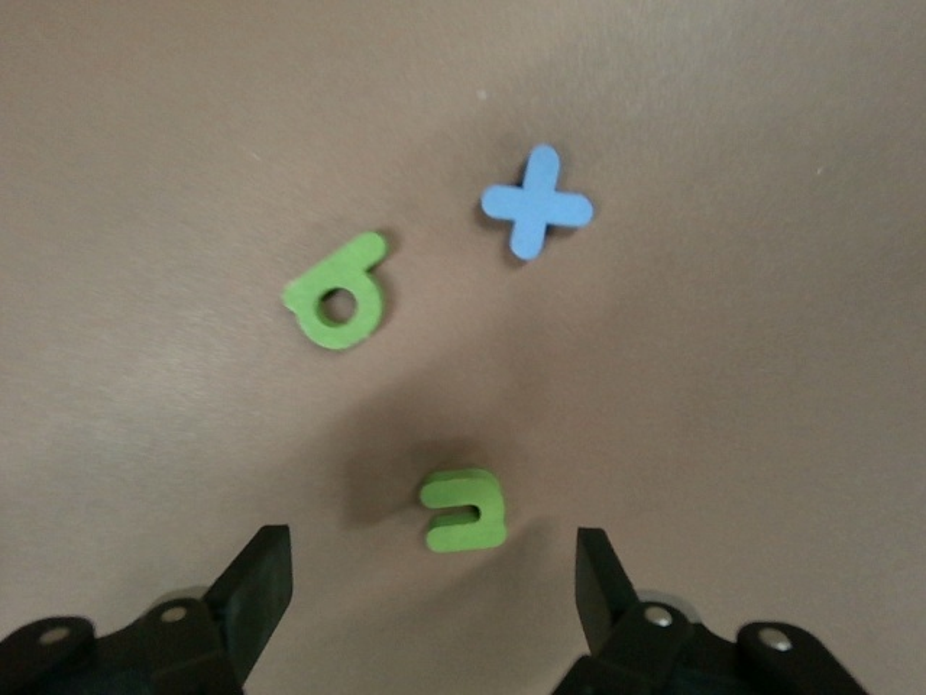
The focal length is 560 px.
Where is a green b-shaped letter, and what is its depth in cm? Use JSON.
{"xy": [337, 294], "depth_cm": 16.1}
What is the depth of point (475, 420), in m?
0.169
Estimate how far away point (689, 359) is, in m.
0.166
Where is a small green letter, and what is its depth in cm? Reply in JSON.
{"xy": [492, 510], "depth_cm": 16.6}
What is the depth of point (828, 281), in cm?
16.3
